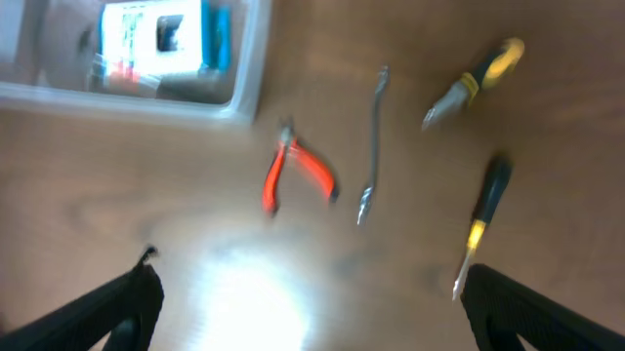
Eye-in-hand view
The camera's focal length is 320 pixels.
Sideways move to line up with the black-and-yellow screwdriver at <500, 166>, please.
A: left 19.9 cm
B: right 19.9 cm
B
Is the pliers inside 10 cm of the manipulator's finger tips?
A: No
B: Yes
A
How far forward along the gripper's axis does the black-and-yellow screwdriver at <500, 166> sit relative to the gripper's fingertips?
A: 16.6 cm
B: 23.4 cm
B
